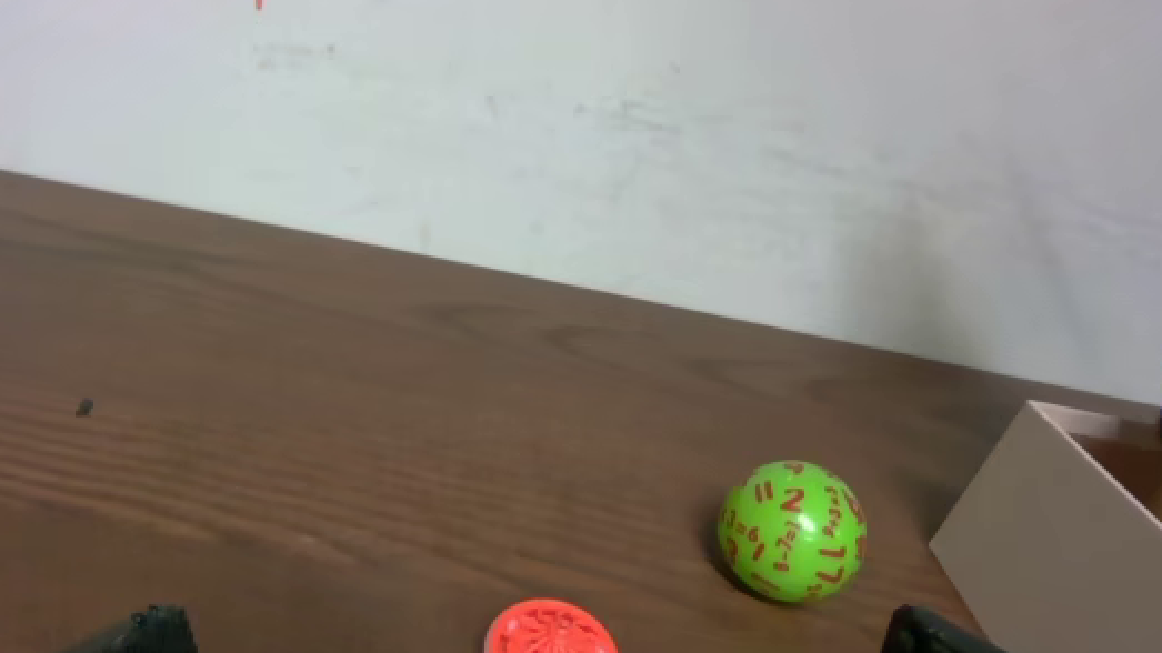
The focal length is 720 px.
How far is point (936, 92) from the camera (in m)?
0.518
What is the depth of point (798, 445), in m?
0.476
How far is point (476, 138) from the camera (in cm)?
53.9
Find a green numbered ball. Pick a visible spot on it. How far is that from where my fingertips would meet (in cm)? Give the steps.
Where the fingertips would meet: at (518, 646), depth ≈ 9.5 cm
Green numbered ball: at (794, 518), depth ≈ 31.6 cm
Ahead = object depth - fingertip depth = 31.6 - 9.5 = 22.1 cm
Right of the fingertips ≈ 11.9 cm
Down from the fingertips ≈ 2.2 cm
Distance = sqrt(ahead^2 + right^2 + down^2) = sqrt(22.1^2 + 11.9^2 + 2.2^2) = 25.2 cm
